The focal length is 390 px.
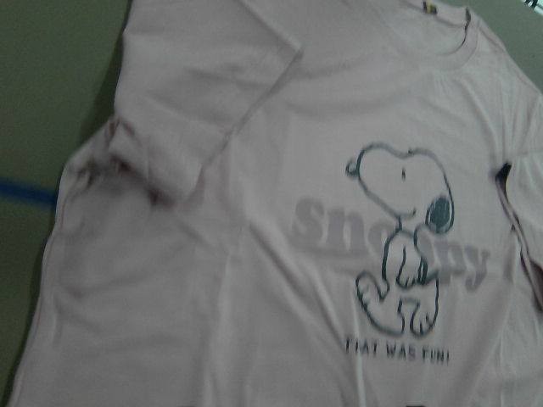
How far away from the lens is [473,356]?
1.105ft

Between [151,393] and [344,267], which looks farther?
[344,267]

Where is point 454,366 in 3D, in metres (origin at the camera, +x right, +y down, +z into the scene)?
(0.151, 0.134, 0.327)

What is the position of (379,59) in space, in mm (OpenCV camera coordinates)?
(97, -131, 354)

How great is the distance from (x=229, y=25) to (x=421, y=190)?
0.686ft

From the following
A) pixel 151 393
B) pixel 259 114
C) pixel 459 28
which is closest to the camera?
pixel 151 393

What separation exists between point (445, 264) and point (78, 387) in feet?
0.953

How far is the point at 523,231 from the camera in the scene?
0.402 m

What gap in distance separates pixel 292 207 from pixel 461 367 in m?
0.203

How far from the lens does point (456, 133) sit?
38.4 centimetres

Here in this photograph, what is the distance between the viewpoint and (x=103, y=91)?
243 millimetres

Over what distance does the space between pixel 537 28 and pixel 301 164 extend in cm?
42.3

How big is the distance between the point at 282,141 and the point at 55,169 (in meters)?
0.149

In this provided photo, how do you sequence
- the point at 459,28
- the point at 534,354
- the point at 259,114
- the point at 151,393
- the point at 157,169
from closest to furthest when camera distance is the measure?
1. the point at 151,393
2. the point at 157,169
3. the point at 259,114
4. the point at 534,354
5. the point at 459,28

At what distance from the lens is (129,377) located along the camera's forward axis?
219mm

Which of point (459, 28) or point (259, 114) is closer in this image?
point (259, 114)

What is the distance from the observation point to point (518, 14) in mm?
482

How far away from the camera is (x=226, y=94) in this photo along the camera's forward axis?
278 millimetres

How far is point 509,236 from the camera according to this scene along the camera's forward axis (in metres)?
0.391

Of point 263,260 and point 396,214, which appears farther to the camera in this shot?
point 396,214

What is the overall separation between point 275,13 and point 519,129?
305 millimetres

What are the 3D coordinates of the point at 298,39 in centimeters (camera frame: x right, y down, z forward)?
(2.1, -13.4, 31.7)

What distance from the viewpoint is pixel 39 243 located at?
0.212 m
